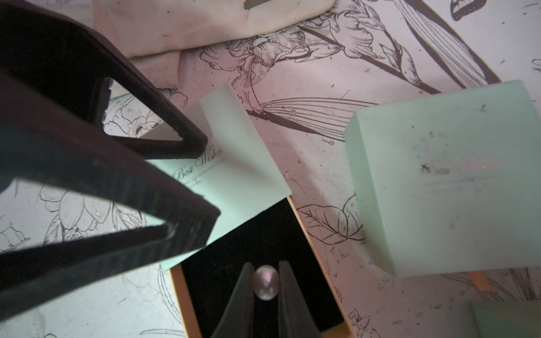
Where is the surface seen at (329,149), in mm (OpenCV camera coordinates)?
(51, -12, 154)

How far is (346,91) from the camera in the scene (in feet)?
0.534

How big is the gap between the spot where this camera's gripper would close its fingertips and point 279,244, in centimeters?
3.0

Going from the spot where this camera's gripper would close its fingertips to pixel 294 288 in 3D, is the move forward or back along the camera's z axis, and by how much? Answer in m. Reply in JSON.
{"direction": "back", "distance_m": 0.020}

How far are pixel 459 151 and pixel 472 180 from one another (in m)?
0.016

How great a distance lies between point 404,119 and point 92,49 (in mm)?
173

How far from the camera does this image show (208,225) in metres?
0.066

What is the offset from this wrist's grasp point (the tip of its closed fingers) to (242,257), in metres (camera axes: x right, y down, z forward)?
(-0.016, 0.006, 0.030)

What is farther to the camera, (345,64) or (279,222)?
(345,64)

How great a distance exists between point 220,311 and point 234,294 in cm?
6.3

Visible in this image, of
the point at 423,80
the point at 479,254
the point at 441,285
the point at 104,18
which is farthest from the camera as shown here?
the point at 104,18

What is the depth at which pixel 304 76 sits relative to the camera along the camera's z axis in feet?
0.566

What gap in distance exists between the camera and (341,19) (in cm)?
18.0

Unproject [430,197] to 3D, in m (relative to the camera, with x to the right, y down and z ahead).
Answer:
(0.090, 0.016, 0.103)

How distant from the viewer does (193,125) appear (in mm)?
126

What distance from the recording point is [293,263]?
121 millimetres

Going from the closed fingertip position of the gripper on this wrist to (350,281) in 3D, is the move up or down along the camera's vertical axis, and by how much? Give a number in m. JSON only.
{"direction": "down", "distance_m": 0.024}

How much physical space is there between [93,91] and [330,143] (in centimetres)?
15.4

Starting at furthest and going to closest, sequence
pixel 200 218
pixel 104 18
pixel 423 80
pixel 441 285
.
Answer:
pixel 104 18 > pixel 423 80 > pixel 441 285 > pixel 200 218

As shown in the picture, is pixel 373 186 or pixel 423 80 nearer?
pixel 373 186

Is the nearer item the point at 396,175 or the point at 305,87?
the point at 396,175

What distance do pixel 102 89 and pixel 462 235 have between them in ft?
0.661

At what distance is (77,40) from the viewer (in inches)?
3.57

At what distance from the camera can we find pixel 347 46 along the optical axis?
17.2 centimetres

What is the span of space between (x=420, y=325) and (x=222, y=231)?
0.136 metres

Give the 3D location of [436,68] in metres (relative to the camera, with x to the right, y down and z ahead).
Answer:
(0.140, -0.074, 0.156)

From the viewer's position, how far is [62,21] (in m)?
0.082
